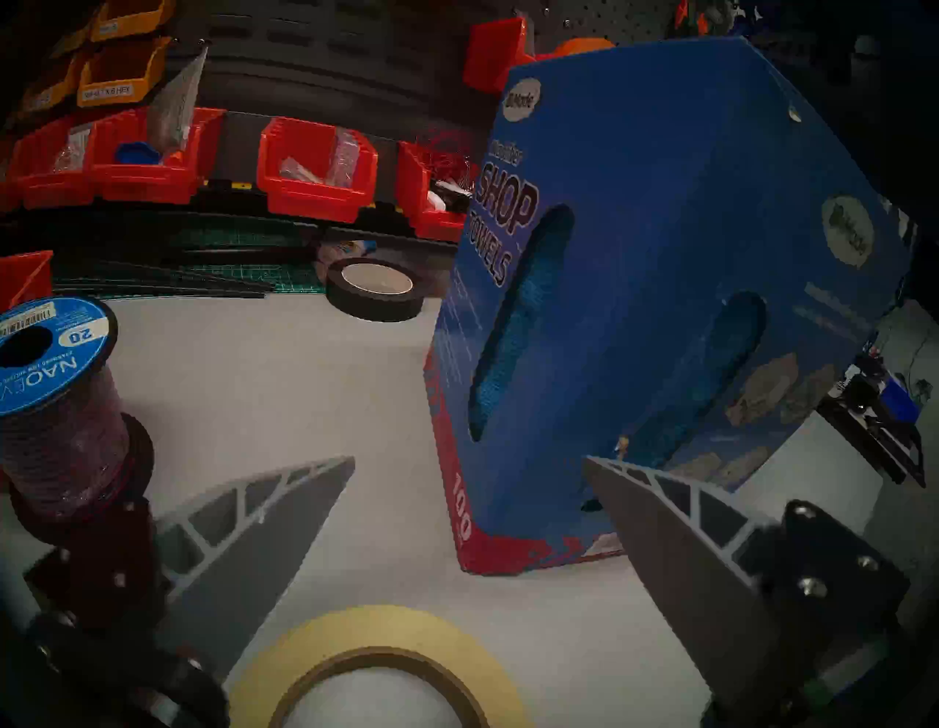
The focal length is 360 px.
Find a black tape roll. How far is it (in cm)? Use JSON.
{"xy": [366, 291], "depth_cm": 36.1}
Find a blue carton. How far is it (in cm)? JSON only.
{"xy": [679, 259], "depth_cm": 9.0}
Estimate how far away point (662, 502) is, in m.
0.07
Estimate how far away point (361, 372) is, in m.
0.29
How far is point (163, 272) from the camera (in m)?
0.31
